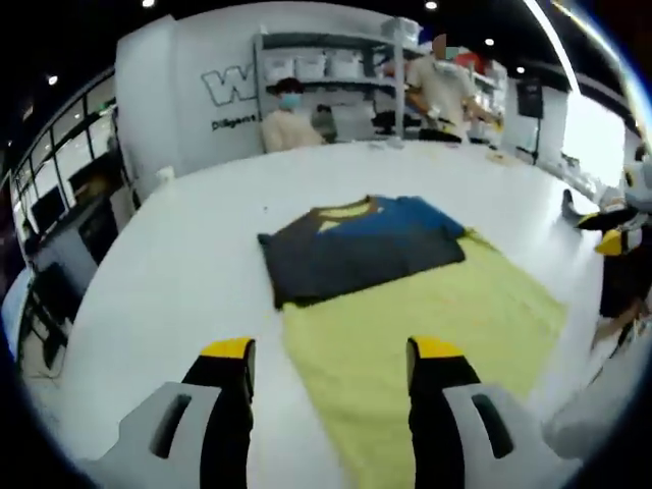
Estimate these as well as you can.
### What's the z-distance of the pale yellow rectangular template sheet near (429, 326) from the camera in inches?
8.2 in

### How far does the large white round table near (153, 275) lie from the point of view of this shot in inches?
11.2 in

### What is the Euclidean distance between point (288, 180) and the folded garment near (358, 245) in inches?
14.2 in

### How far away from the viewer does point (316, 348) sit in inches?
7.8 in

### Camera-to-folded garment near (358, 245) range in inches?
12.7 in

### Point (284, 121) — depth in inches?
53.1 in

